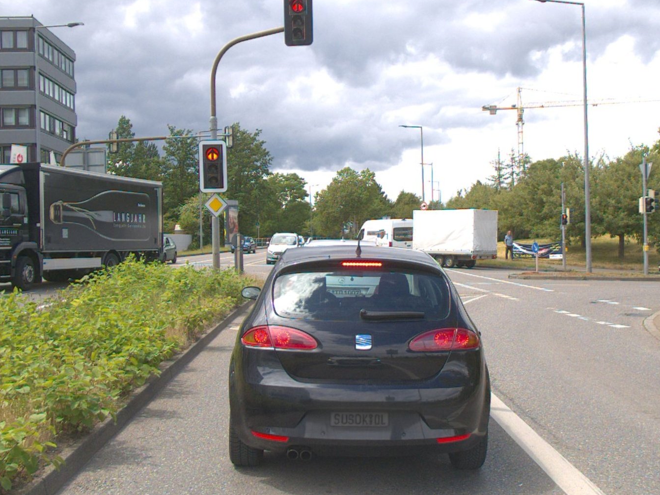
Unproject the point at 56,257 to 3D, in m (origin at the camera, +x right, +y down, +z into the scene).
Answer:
(-8.18, 0.28, 23.72)

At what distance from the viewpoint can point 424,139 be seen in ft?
217

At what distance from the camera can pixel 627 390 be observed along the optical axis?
27.1ft

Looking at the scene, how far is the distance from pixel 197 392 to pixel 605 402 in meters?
3.97

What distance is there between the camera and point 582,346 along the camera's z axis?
11.6 meters

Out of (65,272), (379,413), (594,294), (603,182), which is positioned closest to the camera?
(379,413)

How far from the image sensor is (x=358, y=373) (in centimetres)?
470

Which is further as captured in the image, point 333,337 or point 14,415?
point 14,415

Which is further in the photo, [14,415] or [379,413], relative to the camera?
[14,415]

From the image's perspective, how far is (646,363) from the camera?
33.1 feet

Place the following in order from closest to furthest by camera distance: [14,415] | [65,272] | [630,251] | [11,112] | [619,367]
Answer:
[14,415]
[619,367]
[65,272]
[630,251]
[11,112]

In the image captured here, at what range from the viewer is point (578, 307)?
1815 cm

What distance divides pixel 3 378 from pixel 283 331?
236 centimetres

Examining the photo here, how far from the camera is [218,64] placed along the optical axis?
1852 centimetres

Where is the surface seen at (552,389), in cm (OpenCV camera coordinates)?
(231, 140, 823)

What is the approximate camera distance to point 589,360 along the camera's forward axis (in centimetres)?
1025

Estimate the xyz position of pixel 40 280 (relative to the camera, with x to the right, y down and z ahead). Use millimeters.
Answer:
(-8336, 888, 22834)

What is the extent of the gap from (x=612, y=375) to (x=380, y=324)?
5.38m

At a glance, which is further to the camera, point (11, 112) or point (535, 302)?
point (11, 112)

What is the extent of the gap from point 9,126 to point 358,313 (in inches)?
2919

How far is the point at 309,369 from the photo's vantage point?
481 cm

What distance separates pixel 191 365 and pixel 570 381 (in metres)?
4.35

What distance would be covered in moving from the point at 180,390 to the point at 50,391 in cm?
251
